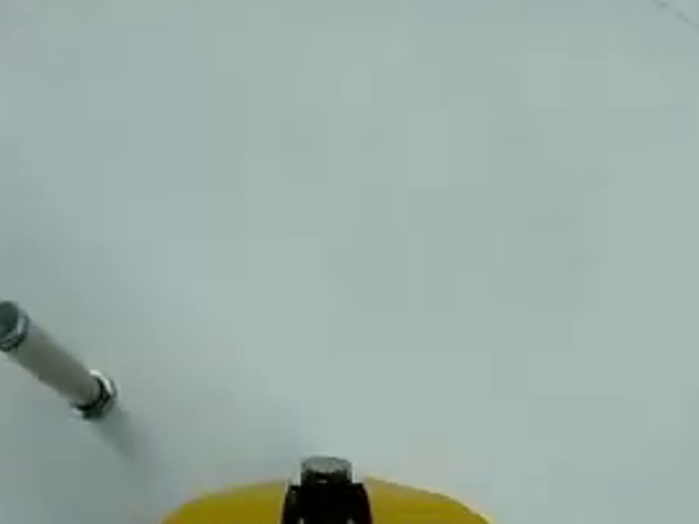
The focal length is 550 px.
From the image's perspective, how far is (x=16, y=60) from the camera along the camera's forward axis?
241 mm

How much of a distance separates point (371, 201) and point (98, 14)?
0.199 metres

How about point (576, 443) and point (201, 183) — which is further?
point (201, 183)

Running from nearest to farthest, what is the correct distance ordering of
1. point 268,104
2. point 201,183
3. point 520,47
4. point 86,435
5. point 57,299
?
1. point 86,435
2. point 57,299
3. point 201,183
4. point 268,104
5. point 520,47

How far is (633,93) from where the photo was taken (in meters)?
0.245

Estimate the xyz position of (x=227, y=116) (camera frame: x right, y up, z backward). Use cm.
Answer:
(-5.1, 6.1, -21.9)

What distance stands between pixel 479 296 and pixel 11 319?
142 mm

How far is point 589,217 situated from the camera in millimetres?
201

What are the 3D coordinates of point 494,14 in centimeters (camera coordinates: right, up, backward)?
(8.2, 13.5, -27.1)

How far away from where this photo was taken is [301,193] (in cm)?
20.0

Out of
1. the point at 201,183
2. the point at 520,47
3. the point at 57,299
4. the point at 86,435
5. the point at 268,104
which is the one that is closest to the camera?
the point at 86,435

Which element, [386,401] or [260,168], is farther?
[260,168]

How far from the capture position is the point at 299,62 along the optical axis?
23.9 centimetres

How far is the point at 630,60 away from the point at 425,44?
0.121 metres

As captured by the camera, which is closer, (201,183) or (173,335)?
(173,335)

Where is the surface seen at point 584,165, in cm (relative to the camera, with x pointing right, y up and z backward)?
(10.1, 4.0, -21.5)

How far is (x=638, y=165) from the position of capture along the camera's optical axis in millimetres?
218

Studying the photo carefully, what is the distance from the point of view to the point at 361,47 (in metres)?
0.247

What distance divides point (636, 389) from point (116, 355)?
17.4cm

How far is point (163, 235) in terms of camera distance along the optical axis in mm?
188

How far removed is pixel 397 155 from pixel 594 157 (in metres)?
0.089

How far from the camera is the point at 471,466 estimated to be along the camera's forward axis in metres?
0.151

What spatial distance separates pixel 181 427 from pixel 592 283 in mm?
149
